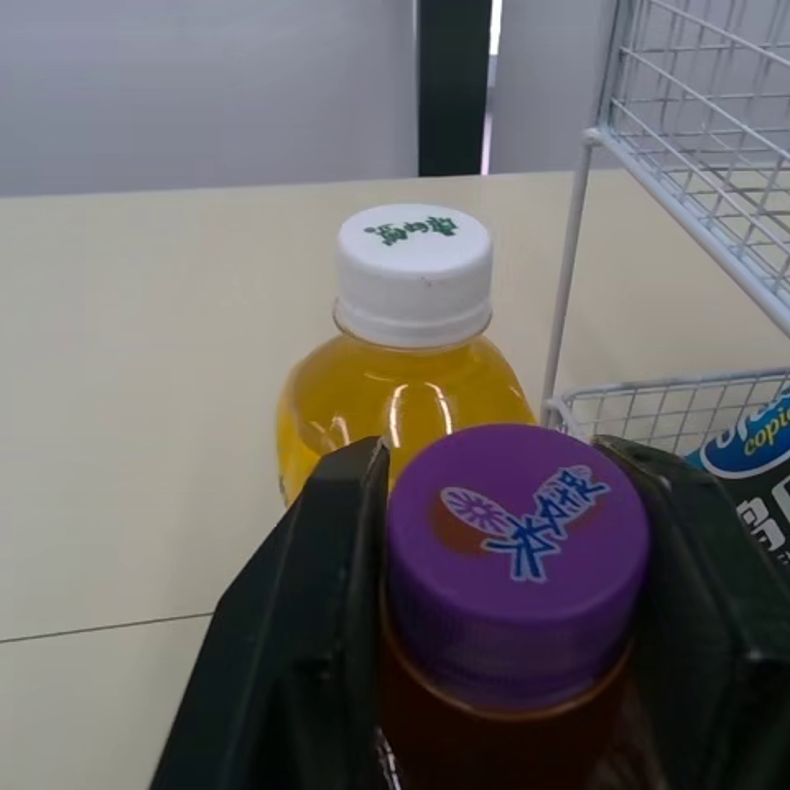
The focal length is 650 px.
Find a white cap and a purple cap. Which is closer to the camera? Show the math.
White cap: pixel (413, 262), depth ≈ 11.1 cm
Purple cap: pixel (520, 535), depth ≈ 7.0 cm
Compare the depths: 7.0 < 11.1
Answer: purple cap
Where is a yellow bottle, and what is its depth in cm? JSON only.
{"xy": [410, 374], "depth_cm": 12.3}
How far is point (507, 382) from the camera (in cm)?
13.4
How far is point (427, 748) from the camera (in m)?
0.074
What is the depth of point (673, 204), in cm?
14.7
